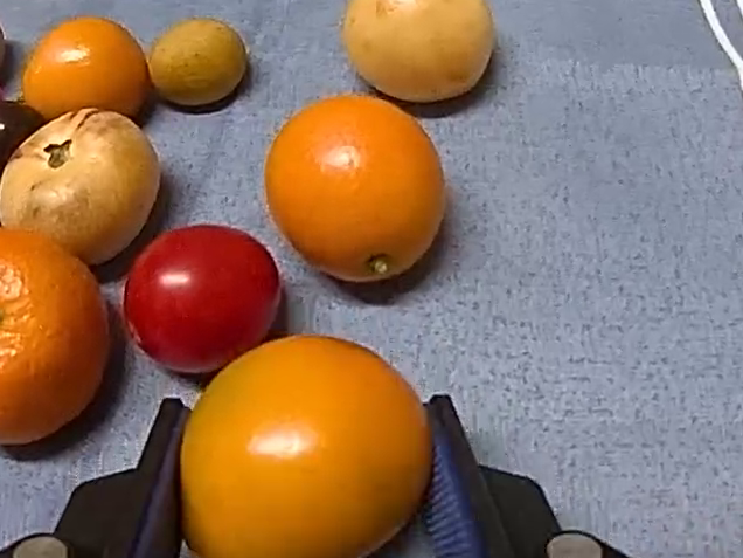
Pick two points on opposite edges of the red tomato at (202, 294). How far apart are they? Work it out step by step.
Physical size ≈ 3.3 cm
Opposite edges: (132, 340), (269, 251)
Apparent size = √((269 − 132)² + (340 − 251)²) = 163 px
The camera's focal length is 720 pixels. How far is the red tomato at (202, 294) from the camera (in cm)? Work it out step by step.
Distance = focal length × physical size ÷ apparent size = 720 × 3.3 ÷ 163 = 14.6 cm
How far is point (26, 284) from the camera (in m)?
0.13
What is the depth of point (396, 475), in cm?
9.9
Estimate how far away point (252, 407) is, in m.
0.10
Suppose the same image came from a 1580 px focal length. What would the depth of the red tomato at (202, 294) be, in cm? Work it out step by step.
Distance = focal length × physical size ÷ apparent size = 1580 × 3.3 ÷ 163 = 32.0 cm
